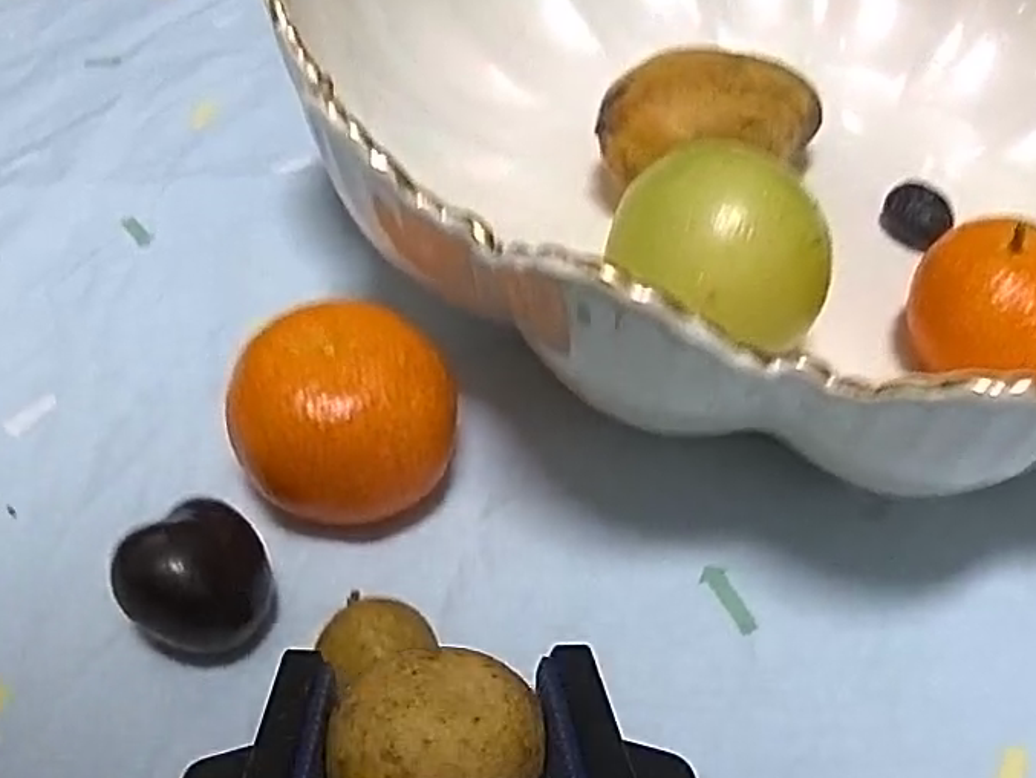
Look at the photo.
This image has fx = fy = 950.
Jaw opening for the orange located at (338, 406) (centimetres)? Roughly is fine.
Roughly 4 cm.
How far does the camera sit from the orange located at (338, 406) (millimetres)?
Roughly 170 mm.
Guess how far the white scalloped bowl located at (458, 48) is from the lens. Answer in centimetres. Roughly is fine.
Roughly 27 cm.
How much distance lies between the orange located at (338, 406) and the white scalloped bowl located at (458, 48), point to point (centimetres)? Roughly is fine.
Roughly 16 cm.
